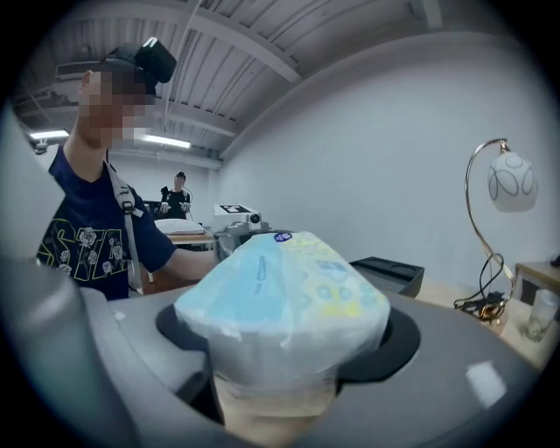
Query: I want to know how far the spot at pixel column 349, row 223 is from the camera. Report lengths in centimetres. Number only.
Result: 99.2
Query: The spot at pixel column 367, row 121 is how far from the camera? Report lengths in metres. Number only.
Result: 0.792
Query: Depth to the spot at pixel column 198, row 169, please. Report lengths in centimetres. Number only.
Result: 315.6
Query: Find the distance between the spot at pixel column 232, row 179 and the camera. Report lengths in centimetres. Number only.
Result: 253.6
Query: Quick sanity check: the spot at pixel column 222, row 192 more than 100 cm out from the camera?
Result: yep
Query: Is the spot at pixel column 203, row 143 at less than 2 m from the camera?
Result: nope
